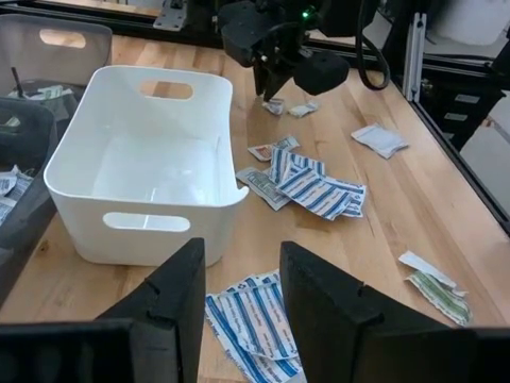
the blue-striped packet at (x=322, y=197) horizontal side vs hand: right
the small white packet at (x=249, y=176) offset from gripper (L/R) (millimeters; positive means right): 25
gripper approach offset of the blue-striped packet at (x=322, y=197) (millimeters): 232
range to the small white packet at (x=249, y=176) (millimeters): 370
